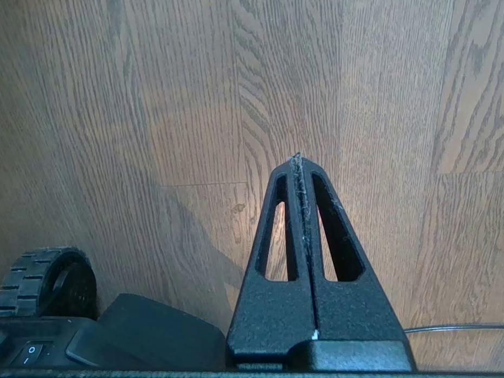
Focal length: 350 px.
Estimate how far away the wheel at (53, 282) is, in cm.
45.9
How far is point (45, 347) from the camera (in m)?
0.339
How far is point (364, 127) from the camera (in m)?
0.439
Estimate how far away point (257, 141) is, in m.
0.453
